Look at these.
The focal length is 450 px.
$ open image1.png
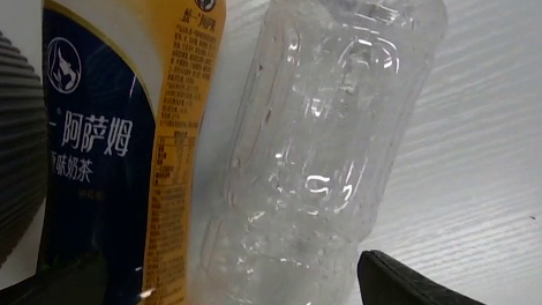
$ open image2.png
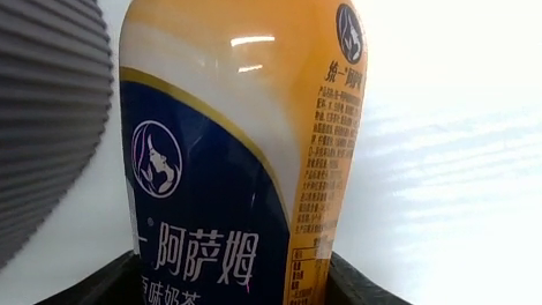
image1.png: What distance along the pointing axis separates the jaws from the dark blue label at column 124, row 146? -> About 2.9 cm.
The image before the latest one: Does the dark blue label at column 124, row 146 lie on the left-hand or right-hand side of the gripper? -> Left.
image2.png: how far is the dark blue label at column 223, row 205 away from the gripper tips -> About 5.8 cm.
